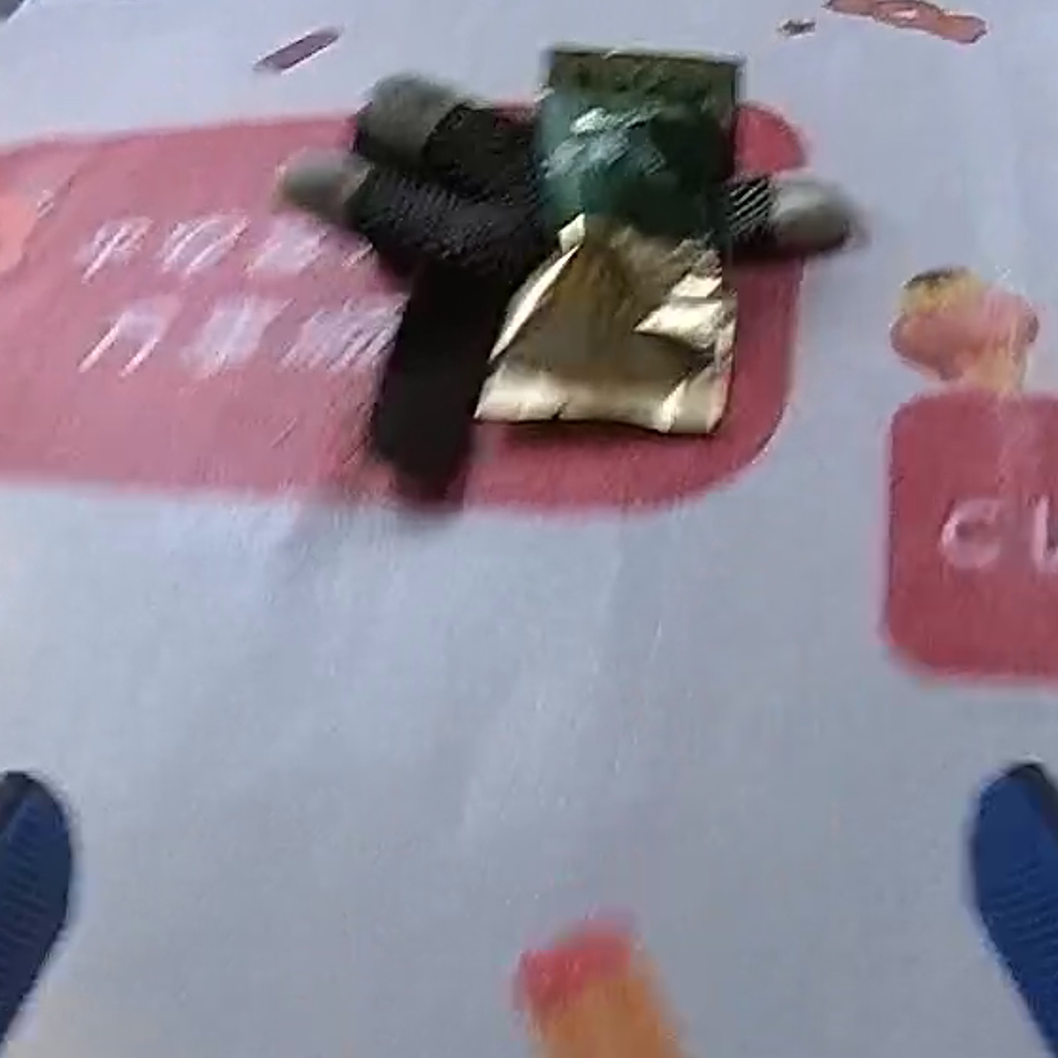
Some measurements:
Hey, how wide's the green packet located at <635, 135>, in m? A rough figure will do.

0.05 m

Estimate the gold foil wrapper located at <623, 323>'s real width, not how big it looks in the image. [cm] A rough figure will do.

6 cm

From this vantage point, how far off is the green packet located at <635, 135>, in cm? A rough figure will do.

29 cm

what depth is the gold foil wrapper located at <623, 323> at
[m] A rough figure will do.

0.28 m

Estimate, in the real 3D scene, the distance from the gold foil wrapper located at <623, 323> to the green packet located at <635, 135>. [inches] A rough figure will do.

2 in

